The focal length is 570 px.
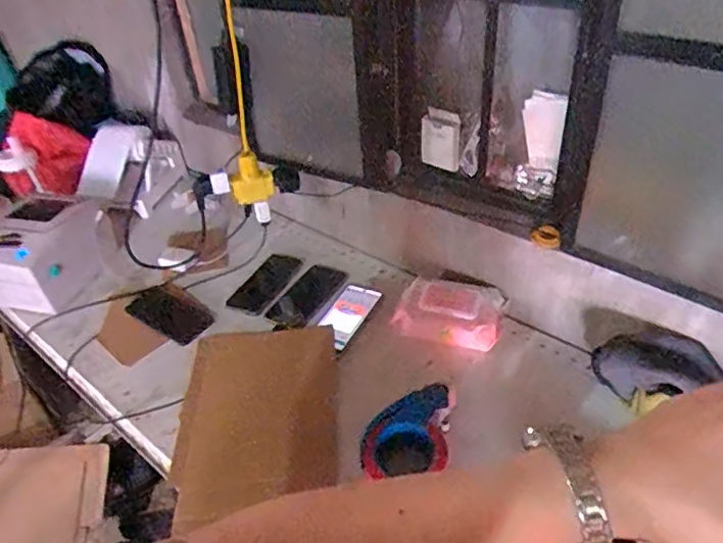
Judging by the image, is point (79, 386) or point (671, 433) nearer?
point (671, 433)

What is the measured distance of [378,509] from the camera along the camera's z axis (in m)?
0.282

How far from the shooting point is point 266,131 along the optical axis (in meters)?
1.019

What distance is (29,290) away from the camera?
3.500 ft

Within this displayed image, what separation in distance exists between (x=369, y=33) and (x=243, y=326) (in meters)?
0.538

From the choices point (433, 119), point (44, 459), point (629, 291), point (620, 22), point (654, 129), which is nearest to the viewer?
point (620, 22)

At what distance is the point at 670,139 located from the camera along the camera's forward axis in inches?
26.22

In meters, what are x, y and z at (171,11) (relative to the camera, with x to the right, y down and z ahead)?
(-0.411, -0.561, 1.224)

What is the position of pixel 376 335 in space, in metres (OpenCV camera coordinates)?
(0.025, 0.108, 0.956)

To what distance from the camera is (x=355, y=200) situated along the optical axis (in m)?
1.128

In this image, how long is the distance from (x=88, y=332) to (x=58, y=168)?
18.58 inches

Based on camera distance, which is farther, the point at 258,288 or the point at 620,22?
the point at 258,288

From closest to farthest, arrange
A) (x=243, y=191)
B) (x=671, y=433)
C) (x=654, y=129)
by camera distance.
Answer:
(x=671, y=433), (x=654, y=129), (x=243, y=191)

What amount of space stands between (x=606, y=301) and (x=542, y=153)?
245mm

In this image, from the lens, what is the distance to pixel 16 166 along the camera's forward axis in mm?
1337

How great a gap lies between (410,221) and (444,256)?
92mm

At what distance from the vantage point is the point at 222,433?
0.857 m

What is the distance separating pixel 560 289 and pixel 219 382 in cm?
56.4

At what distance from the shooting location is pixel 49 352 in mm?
1046

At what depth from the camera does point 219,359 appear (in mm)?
946

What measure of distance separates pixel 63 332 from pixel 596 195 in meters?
0.974

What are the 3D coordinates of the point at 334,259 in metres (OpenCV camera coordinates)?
(-0.059, -0.026, 1.239)

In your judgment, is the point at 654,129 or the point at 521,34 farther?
the point at 521,34
